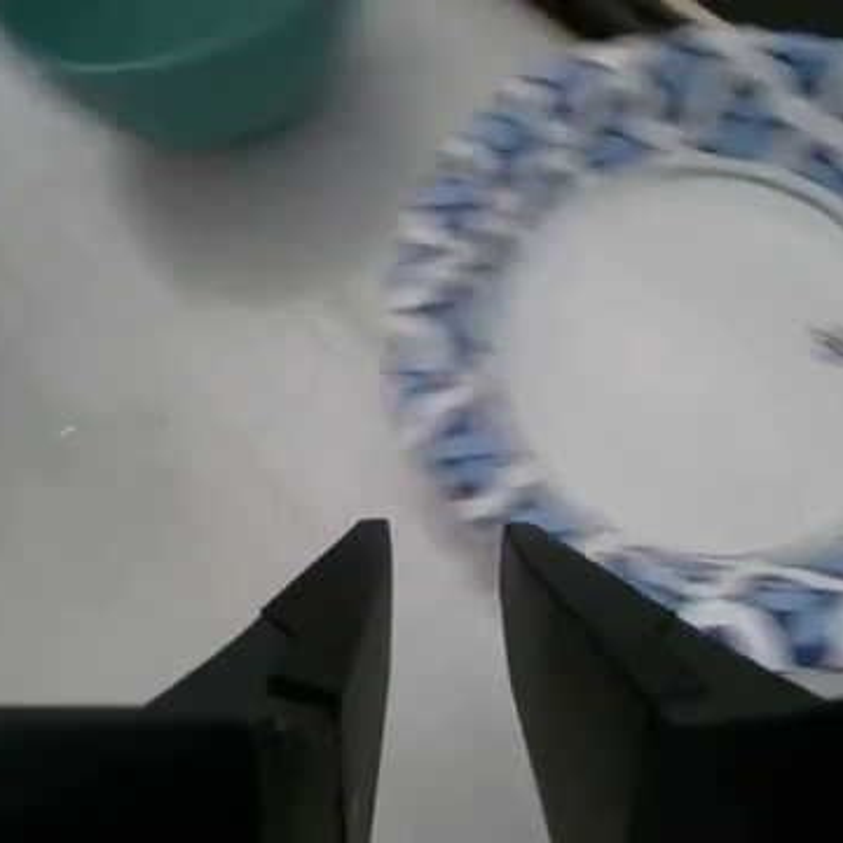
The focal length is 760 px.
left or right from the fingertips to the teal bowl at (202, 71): left
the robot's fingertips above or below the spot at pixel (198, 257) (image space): below
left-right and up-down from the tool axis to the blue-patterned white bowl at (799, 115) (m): right: 0.126; up: 0.064
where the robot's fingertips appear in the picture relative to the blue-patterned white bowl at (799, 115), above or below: below
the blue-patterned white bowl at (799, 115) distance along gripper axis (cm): 16.4
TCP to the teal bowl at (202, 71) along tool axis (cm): 17.8
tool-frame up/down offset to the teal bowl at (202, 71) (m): up: 0.078
